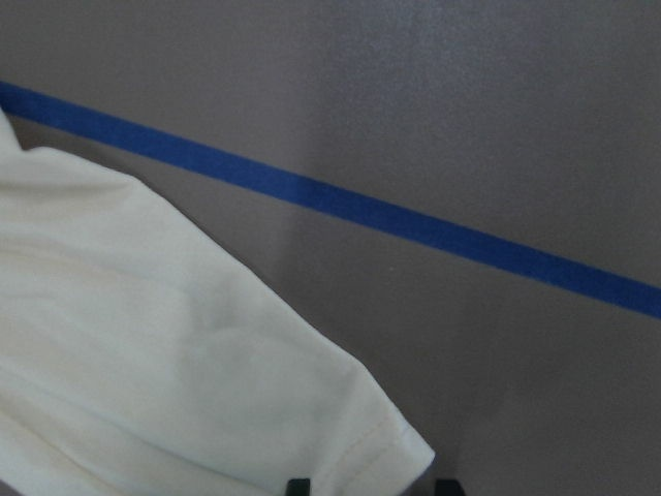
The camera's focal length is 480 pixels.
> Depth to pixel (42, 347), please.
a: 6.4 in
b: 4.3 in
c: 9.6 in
a: 6.4 in
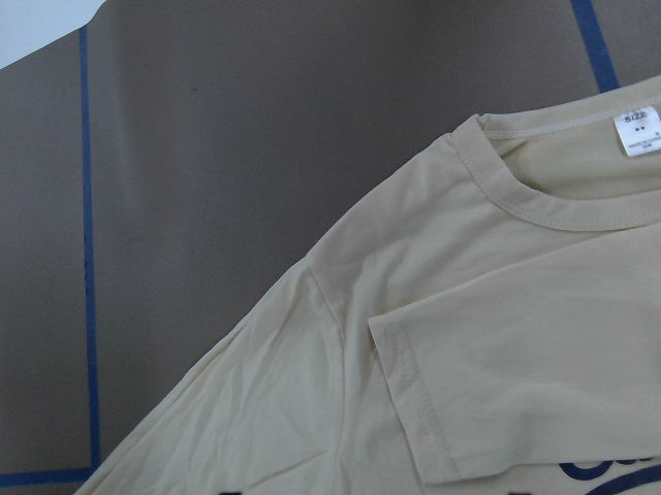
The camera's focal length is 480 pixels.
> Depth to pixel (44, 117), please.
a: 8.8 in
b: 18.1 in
b: 18.1 in
